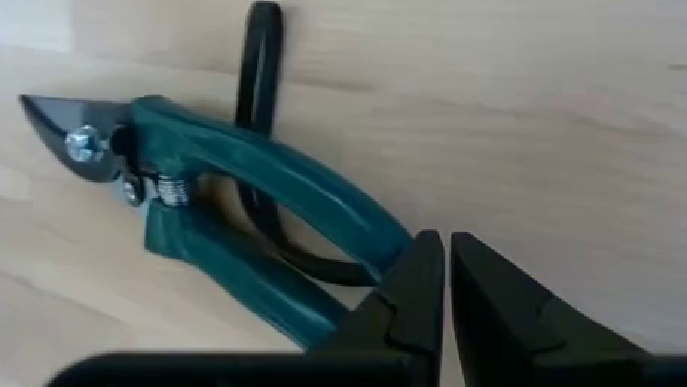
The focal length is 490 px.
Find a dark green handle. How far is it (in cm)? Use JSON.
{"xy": [189, 235], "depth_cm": 13.6}
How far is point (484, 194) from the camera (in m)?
0.117
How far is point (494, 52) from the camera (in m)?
0.112
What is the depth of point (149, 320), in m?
0.167
